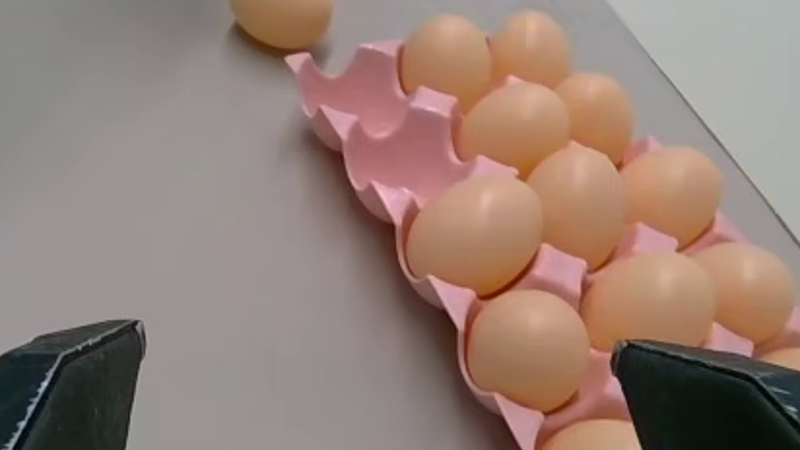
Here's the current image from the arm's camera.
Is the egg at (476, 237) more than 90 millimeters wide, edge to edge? Nope
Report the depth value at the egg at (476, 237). The camera is 250 millimeters from the egg at (476, 237).
